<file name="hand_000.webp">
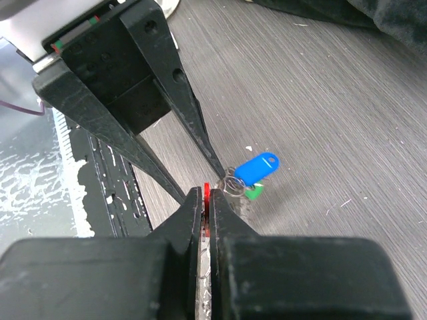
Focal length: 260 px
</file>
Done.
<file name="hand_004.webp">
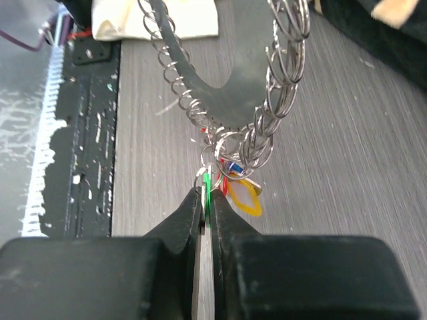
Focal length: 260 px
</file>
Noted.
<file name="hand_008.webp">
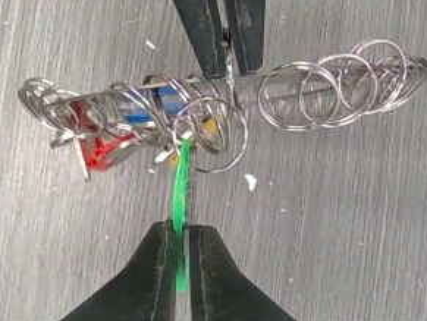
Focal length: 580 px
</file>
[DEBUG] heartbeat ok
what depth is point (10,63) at roughly 351 mm
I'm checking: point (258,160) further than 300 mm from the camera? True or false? true
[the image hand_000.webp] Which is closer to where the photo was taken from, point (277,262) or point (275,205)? point (277,262)
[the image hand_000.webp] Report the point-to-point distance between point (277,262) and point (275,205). roughly 350 mm
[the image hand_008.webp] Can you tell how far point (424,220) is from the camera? roughly 382 mm
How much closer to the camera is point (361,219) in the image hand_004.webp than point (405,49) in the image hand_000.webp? 82 mm
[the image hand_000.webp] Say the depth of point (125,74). roughly 173 mm
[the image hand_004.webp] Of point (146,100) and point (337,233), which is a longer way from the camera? point (146,100)
